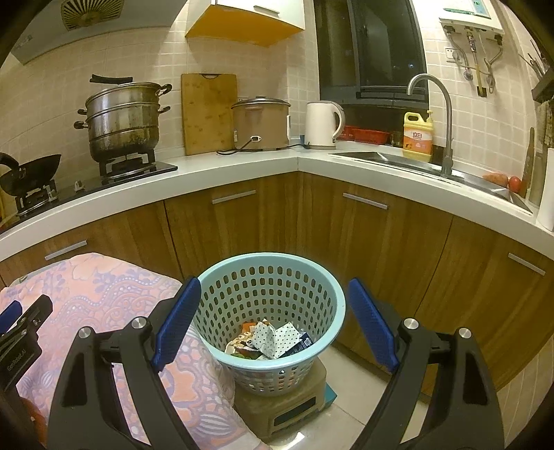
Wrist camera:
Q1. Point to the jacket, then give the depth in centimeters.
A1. The camera can't see the jacket from here.

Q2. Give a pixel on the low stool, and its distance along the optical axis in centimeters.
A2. 298,398, 37 cm

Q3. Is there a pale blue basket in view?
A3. Yep.

